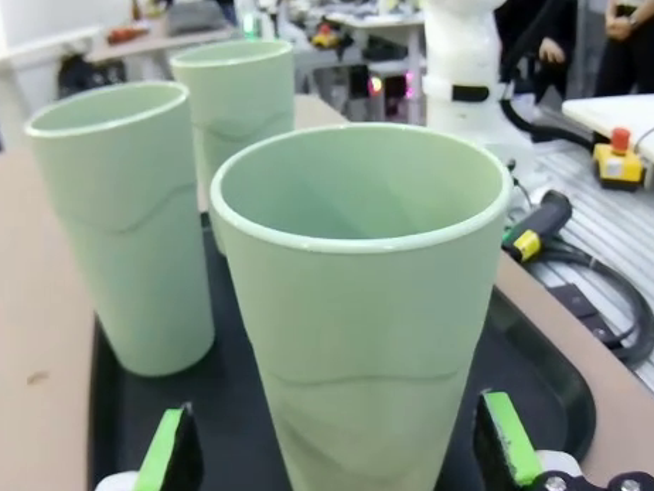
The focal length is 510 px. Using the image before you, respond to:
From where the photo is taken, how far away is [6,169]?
65.3 cm

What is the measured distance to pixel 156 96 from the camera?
26.9 cm

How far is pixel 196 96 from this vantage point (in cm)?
32.0

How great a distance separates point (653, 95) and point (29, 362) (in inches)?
53.03

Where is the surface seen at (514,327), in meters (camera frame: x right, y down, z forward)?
(0.118, 0.051, 0.307)

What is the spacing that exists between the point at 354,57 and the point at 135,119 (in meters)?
1.993

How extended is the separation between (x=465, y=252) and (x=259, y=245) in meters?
0.049

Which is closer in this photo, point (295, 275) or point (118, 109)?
point (295, 275)

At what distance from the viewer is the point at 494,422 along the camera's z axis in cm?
11.7

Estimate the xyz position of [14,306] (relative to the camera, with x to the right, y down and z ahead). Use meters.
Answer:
(-0.253, 0.050, 0.364)

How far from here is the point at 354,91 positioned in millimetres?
2186

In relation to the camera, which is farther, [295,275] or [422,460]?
[422,460]

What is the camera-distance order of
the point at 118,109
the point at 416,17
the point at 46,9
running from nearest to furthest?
1. the point at 118,109
2. the point at 416,17
3. the point at 46,9

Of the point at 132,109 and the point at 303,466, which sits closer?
the point at 303,466

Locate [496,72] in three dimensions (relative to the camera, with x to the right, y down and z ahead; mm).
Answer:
(250, -251, 701)

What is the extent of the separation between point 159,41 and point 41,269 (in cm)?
160.6

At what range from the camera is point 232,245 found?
128mm

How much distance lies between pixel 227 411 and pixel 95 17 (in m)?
4.961

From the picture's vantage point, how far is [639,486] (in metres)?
0.085

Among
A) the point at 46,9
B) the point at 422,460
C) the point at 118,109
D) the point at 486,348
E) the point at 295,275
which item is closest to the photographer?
the point at 295,275

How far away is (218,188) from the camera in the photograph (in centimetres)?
14.5

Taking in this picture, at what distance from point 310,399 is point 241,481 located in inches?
4.67

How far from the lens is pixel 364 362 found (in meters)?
0.128
